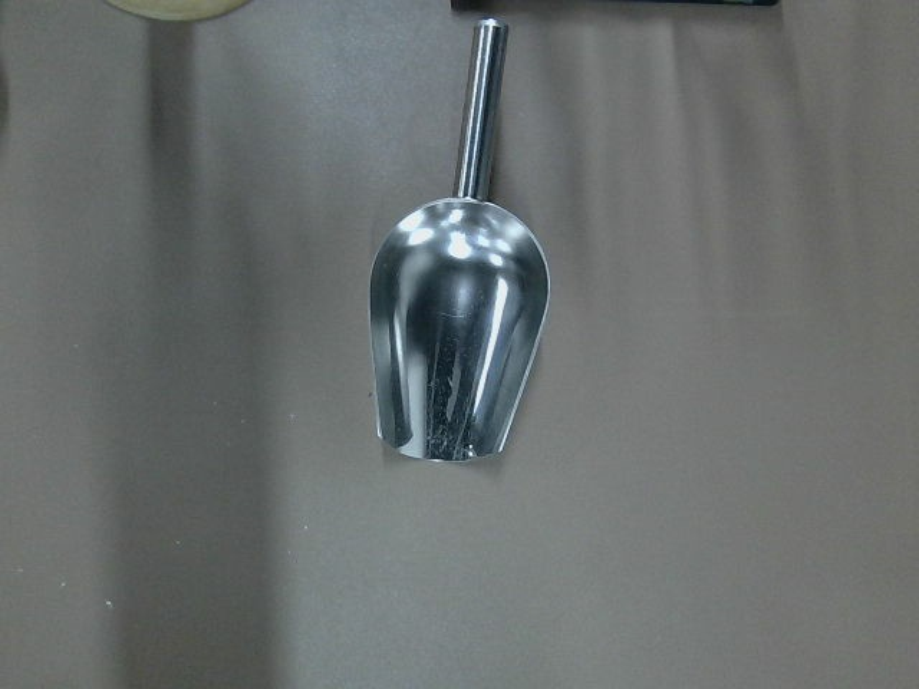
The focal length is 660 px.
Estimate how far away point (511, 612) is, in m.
0.385
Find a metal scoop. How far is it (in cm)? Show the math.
Pixel: (461, 272)
Opposite edges: (449, 460), (476, 29)
Apparent span = √((476 - 449)² + (460 - 29)²) = 432 px
True span ≈ 23.3 cm
Depth = focal length × true span / apparent span = 660 × 23.3 / 432 = 35.6 cm
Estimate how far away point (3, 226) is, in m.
0.370
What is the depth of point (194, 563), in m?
0.370
